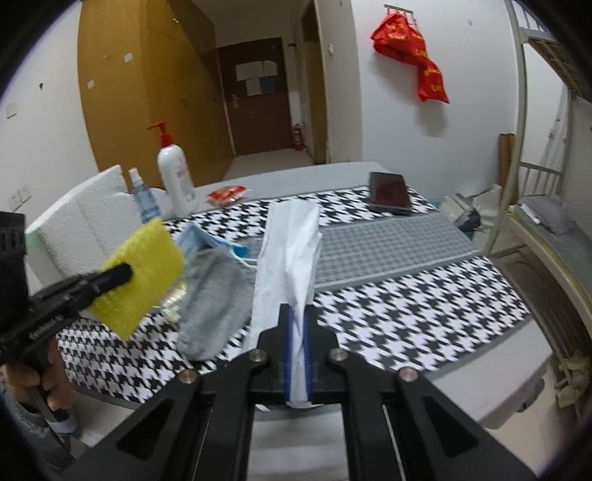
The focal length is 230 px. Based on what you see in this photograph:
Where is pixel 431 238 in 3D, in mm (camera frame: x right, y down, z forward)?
(196, -20, 287)

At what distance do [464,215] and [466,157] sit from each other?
50.7cm

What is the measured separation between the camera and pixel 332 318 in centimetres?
21.1

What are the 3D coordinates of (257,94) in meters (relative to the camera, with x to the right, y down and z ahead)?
(-0.631, -2.547, 2.979)

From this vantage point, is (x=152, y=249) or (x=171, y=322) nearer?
(x=152, y=249)

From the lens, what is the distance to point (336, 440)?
122 mm

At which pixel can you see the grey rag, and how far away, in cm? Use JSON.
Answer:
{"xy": [212, 300], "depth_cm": 20.0}

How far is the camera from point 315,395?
0.217 ft

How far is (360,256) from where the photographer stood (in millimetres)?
275

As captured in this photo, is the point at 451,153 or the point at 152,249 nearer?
the point at 152,249

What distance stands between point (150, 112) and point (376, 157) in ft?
4.811

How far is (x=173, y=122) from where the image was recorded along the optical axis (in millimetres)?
1346

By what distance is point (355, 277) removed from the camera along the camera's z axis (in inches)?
9.83

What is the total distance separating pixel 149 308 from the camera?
0.179m

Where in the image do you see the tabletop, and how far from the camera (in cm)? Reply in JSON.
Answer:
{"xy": [388, 296], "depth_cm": 22.2}

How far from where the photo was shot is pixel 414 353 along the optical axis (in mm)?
167

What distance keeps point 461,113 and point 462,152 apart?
315 millimetres

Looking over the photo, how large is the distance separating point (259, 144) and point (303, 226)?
3906 millimetres

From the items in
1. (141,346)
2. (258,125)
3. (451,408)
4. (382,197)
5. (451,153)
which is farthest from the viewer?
(258,125)
